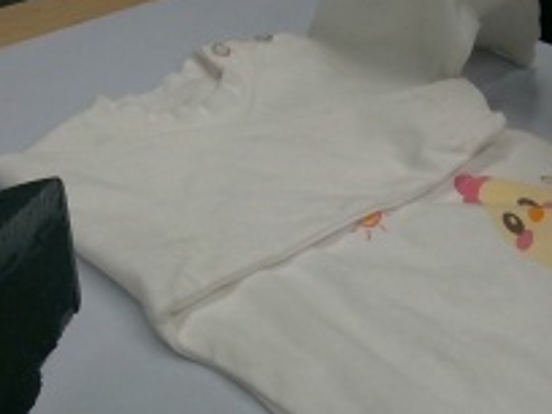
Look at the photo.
Q: Depth check: which is nearer the camera, the shirt at (312,209) or the spot at (109,33)?
A: the shirt at (312,209)
Q: Give me the direct distance from the spot at (109,33) to the shirt at (312,209). No need to be exact.
A: about 236 millimetres
Q: Which is at less depth: the spot at (242,96) or the spot at (342,374)?
A: the spot at (342,374)
Q: Depth of the raised sleeve at (407,12) from the viewer? No need to be exact.
A: about 399 millimetres
Q: The spot at (299,112) vs the spot at (469,220), which is nearer the lens?
A: the spot at (469,220)
